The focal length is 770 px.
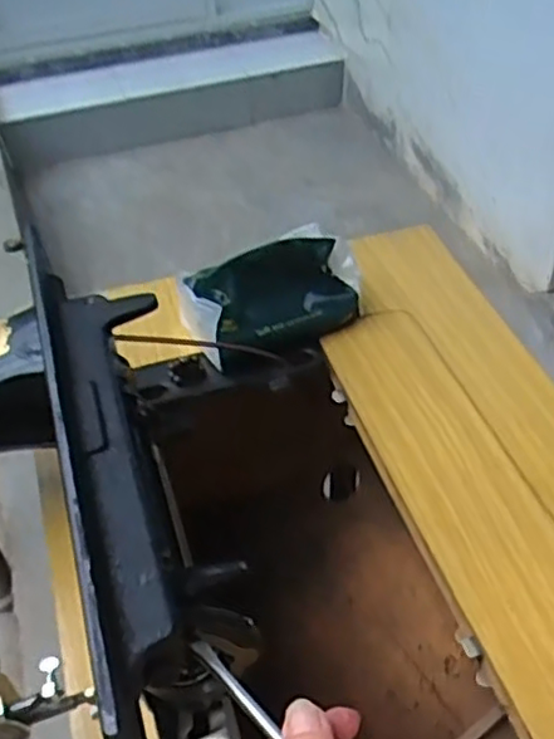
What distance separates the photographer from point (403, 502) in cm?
56.6

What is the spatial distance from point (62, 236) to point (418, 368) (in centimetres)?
184.8

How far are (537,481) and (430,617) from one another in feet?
0.555

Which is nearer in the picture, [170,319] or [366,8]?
[170,319]

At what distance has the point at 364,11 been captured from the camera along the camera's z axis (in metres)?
2.582

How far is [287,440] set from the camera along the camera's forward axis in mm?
813

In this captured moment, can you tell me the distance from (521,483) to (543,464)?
0.027 m

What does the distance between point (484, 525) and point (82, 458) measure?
30.2 cm

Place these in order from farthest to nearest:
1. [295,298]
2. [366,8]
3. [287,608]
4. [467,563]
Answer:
[366,8], [287,608], [295,298], [467,563]

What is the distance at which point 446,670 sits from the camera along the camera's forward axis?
2.036ft

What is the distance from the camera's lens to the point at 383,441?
60.9 cm

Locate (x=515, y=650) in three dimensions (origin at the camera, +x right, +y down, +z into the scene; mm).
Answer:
(151, 178, 463)

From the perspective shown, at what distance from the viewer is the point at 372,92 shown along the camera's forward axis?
2.547 metres

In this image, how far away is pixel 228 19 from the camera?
270.3 cm

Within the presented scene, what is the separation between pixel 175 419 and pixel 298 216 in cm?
153.0

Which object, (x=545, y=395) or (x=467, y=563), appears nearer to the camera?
(x=467, y=563)

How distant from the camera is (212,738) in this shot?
0.380 m

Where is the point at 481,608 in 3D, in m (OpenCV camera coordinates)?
(0.135, 0.158, 0.487)

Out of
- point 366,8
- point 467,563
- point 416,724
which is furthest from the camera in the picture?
point 366,8

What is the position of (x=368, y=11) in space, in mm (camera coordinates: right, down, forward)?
(287, -1086, 2554)

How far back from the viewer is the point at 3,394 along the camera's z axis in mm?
494

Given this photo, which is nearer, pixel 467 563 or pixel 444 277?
pixel 467 563

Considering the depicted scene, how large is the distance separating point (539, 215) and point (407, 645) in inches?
55.87
